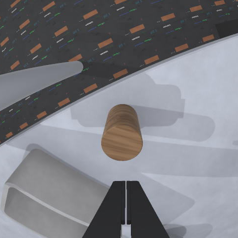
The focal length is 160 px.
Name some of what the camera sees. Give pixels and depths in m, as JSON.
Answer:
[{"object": "cylinder", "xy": [122, 134], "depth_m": 0.122}, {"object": "bin", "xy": [53, 194], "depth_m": 0.156}]

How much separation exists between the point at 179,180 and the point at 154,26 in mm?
1021

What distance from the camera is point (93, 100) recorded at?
172 millimetres

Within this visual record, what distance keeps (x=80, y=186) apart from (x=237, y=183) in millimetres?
265

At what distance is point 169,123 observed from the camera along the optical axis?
179 millimetres

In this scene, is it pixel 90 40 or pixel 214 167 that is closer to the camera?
pixel 214 167

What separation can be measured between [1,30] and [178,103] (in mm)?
1458

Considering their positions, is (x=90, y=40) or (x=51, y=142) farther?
(x=90, y=40)

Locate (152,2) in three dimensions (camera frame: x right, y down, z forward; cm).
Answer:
(22.5, -78.1, 87.0)

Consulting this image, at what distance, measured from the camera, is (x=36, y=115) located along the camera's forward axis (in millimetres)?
1203

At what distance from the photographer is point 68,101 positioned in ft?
3.779

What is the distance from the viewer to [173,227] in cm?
26.6

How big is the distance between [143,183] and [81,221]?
10.2 cm

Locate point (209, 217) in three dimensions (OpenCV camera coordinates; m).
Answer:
(0.189, 0.207, 0.256)

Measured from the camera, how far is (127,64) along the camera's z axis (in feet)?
3.418

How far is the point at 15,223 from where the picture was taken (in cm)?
29.7

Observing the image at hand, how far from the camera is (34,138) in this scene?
192 millimetres
